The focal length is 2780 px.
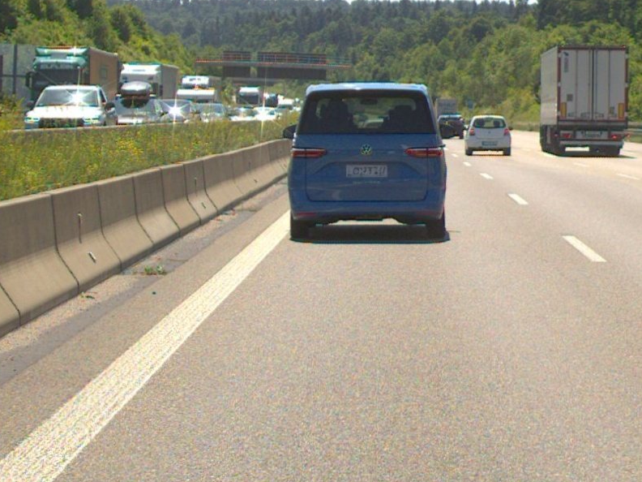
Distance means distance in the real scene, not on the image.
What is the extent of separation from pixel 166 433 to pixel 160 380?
2.39 metres

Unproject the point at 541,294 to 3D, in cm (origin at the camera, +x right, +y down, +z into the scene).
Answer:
(180, 43, 2259)

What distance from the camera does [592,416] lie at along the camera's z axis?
13658mm

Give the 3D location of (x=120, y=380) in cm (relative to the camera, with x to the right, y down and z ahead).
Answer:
(-111, 77, 1540)

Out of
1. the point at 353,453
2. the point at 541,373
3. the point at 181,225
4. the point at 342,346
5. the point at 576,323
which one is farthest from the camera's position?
the point at 181,225

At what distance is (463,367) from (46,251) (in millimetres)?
5735

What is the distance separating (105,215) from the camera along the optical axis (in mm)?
24851

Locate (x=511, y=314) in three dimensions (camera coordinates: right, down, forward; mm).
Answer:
(1368, 524, 19900)

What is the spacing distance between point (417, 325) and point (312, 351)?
190 cm

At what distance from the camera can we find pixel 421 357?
55.2 feet

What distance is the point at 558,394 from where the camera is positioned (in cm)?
1463

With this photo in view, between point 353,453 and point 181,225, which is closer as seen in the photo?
point 353,453

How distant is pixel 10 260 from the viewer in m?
19.4

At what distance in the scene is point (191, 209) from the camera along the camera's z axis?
109ft

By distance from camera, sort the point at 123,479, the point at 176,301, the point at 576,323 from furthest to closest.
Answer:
1. the point at 176,301
2. the point at 576,323
3. the point at 123,479

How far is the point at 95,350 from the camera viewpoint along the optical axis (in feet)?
56.8

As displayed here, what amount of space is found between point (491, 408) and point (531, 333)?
4.77 m

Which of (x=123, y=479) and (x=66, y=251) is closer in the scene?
(x=123, y=479)

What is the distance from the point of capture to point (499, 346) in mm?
17556

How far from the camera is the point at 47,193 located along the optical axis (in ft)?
70.8

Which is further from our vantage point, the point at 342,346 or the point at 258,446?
the point at 342,346

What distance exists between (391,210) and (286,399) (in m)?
16.9

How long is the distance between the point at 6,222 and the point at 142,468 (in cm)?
776
